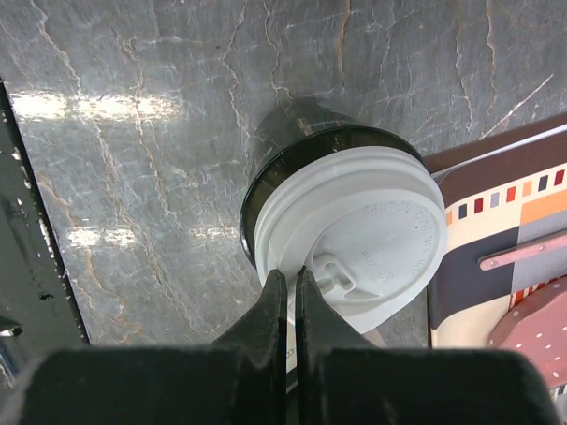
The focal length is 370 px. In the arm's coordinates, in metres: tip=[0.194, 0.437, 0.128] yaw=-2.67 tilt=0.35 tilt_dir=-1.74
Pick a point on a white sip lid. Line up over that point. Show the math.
White sip lid: pixel (351, 245)
Going straight down, the gripper lands at: (256, 163)
Offset right in the image ~ 0.024 m
Offset up in the image ~ 0.011 m, after correcting for the viewing angle (in raw pixels, the point is below the landing spot)
Image right, in the arm's axes = (cos(yaw), sin(yaw)) = (cos(-2.67), sin(-2.67)) = (-0.891, -0.454)
Image up, in the arm's axes = (-sin(yaw), cos(yaw)) = (0.454, -0.891)
Move = offset right * image right + offset up * image up = 0.024 * (-0.891, -0.454) + 0.011 * (0.454, -0.891) = (-0.016, -0.021) m
Goal = tip + move = (0.194, 0.437) + (-0.016, -0.021) = (0.178, 0.416) m
Distance to move = sqrt((-0.016)**2 + (-0.021)**2) = 0.026 m
Lined up before moving (within 0.02 m)? 0.026 >= 0.02, so no
